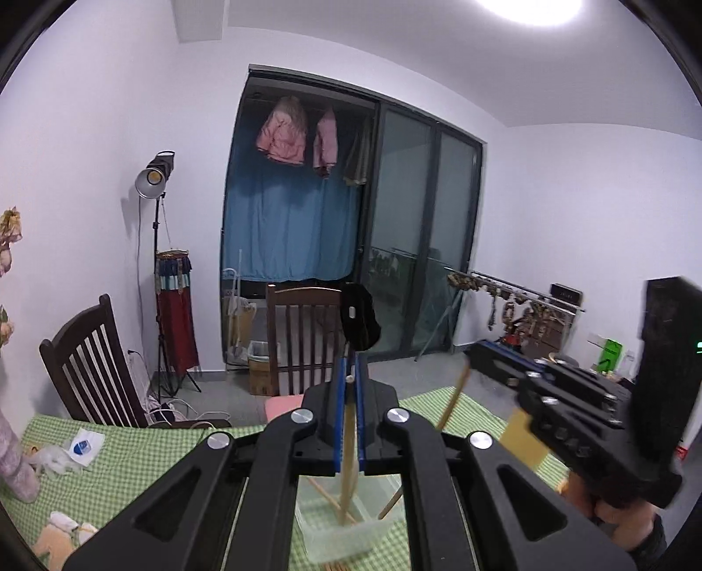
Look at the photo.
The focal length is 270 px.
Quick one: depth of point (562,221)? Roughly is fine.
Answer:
About 6 feet.
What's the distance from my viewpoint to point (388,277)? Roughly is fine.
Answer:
About 8 feet.
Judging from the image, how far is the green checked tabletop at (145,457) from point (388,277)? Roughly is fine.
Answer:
About 7 feet.
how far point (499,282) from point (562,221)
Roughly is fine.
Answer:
About 3 feet.
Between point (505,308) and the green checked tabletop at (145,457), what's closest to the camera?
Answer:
The green checked tabletop at (145,457).
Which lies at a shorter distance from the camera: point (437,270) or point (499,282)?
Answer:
Point (499,282).
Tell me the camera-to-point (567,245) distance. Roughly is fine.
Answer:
About 6 feet.
